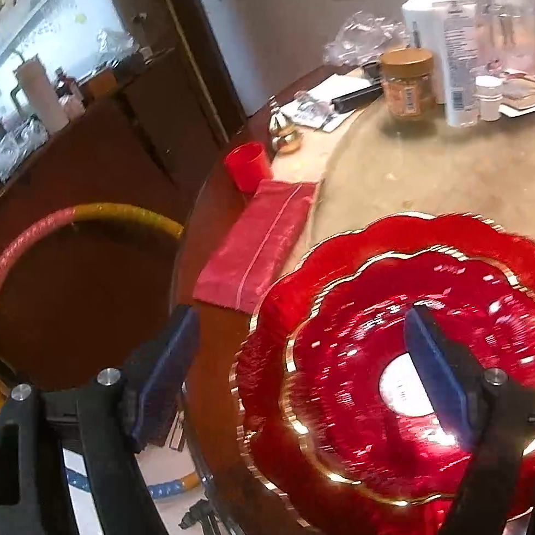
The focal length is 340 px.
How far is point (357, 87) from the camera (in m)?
0.566
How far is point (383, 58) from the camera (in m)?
0.380
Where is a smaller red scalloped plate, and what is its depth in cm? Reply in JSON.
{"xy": [361, 341], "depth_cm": 19.9}
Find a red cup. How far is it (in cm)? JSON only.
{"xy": [246, 167], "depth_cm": 41.3}
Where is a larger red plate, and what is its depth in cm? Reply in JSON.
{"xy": [415, 232], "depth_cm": 21.7}
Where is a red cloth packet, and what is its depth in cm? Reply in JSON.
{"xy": [257, 248], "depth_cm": 32.9}
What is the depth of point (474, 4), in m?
0.279
